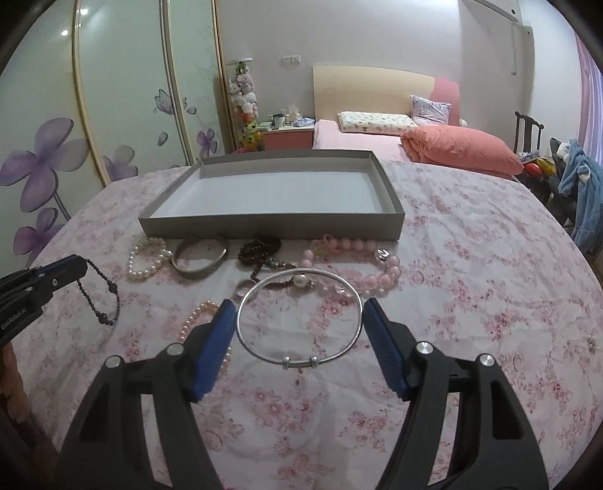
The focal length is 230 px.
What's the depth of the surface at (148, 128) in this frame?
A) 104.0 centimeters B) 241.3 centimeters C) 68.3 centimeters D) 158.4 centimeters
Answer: A) 104.0 centimeters
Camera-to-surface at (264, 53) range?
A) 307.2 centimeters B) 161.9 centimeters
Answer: B) 161.9 centimeters
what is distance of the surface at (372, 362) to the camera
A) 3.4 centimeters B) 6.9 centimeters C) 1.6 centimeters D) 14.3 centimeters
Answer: D) 14.3 centimeters
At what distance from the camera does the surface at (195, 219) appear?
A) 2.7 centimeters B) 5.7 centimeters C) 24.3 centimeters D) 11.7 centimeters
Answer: C) 24.3 centimeters
